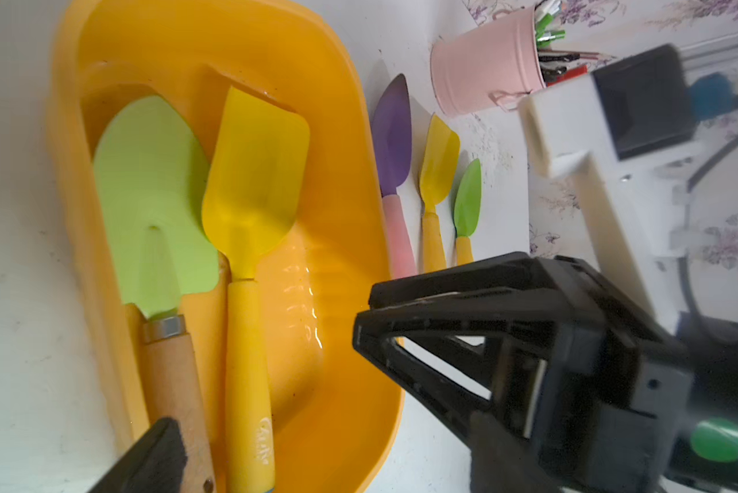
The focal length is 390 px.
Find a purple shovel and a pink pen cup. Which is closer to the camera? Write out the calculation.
Purple shovel: pixel (393, 143), depth ≈ 37.9 cm
Pink pen cup: pixel (485, 67), depth ≈ 43.3 cm
Comparison: 37.9 < 43.3
Closer to the camera: purple shovel
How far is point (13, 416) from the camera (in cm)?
15.3
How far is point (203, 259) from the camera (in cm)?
21.4
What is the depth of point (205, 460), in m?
0.183
